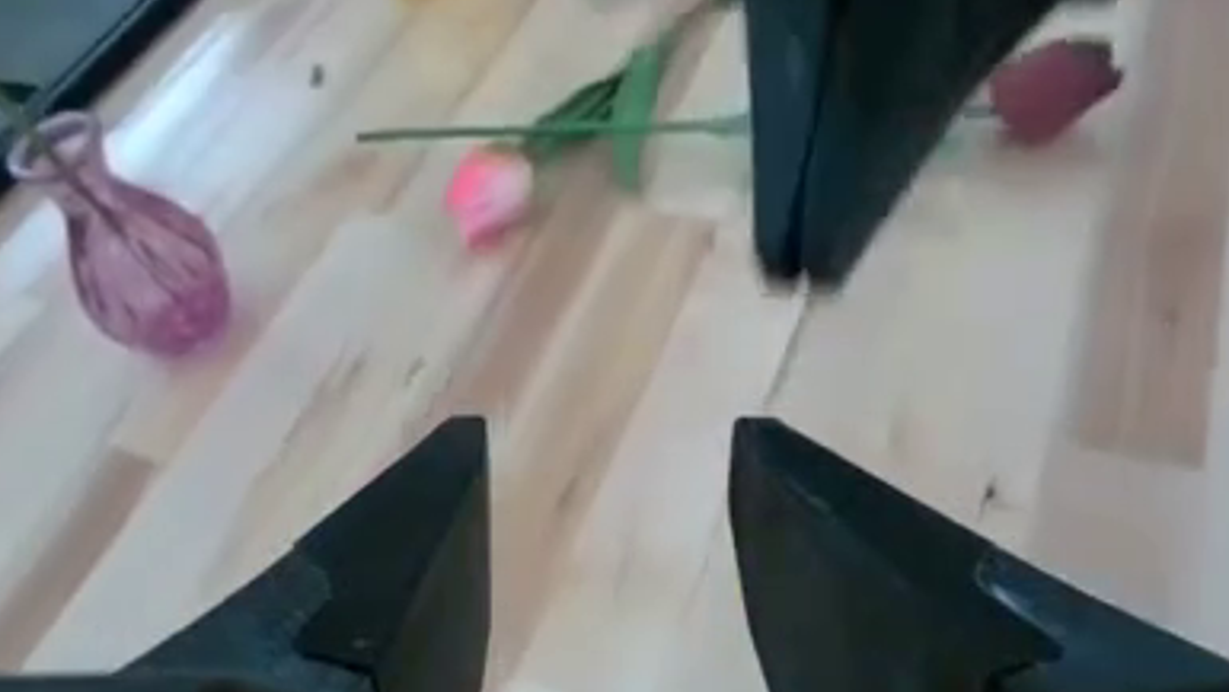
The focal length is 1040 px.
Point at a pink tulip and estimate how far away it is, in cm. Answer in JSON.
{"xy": [493, 173], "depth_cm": 44.3}
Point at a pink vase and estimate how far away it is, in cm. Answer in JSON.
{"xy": [138, 243], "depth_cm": 41.7}
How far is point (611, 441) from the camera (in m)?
0.375
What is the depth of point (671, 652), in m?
0.319
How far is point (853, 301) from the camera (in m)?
0.389
